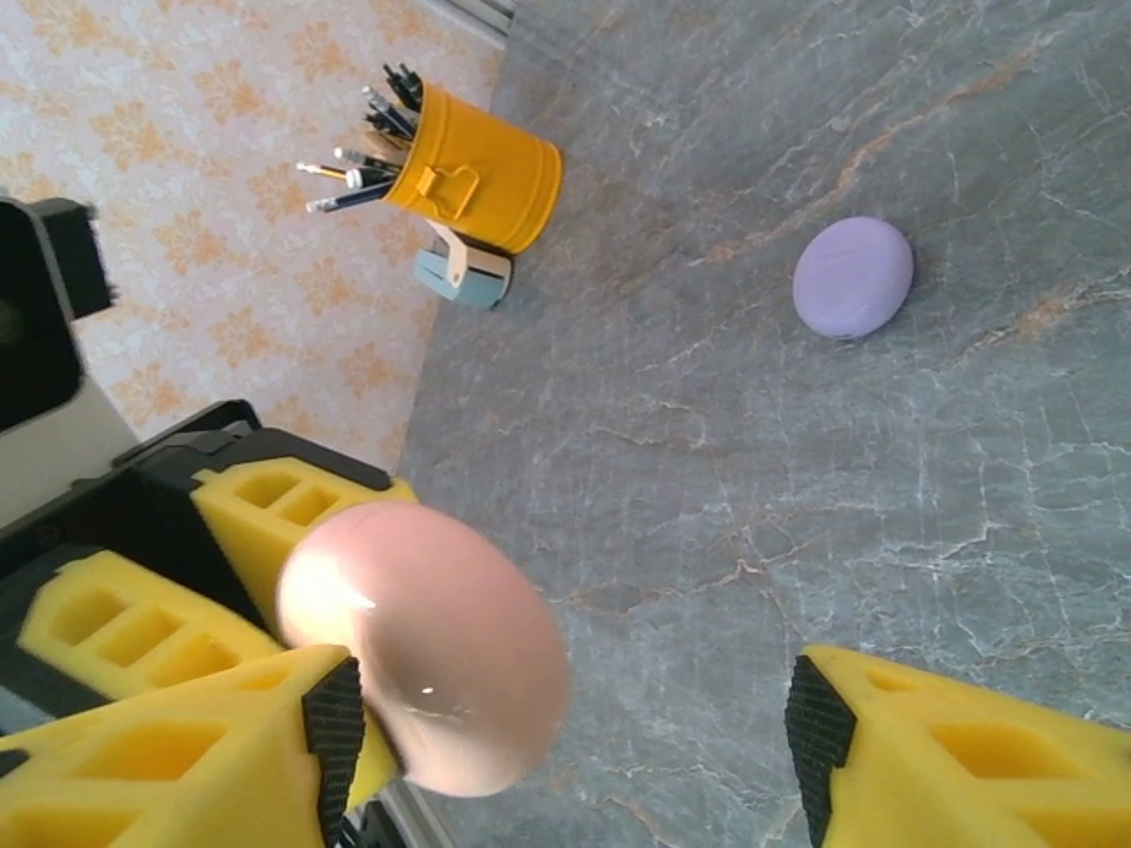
Would you say the lilac case at <852, 276> is closer to the viewer than the cup, or farther from the viewer?
Answer:
Closer
The cup doesn't move. Which way, right or left, does the lilac case at <852, 276> need to travel in the image to reach it?
Answer:
Left
Does the lilac case at <852, 276> stay within the width that fits between gripper fingers opened to 2 cm?
Answer:
No
